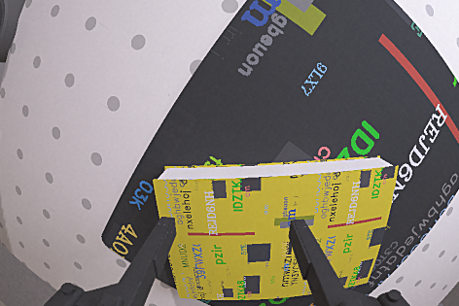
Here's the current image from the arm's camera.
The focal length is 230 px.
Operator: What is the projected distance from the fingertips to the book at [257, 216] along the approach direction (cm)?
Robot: 6.0 centimetres
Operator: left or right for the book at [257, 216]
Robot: right
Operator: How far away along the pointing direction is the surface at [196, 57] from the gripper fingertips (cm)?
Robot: 9.1 centimetres
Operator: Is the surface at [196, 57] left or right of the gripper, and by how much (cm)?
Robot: left 3.0 centimetres
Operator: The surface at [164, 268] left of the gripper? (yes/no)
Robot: yes
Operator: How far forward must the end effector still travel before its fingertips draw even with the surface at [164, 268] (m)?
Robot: 0.095 metres
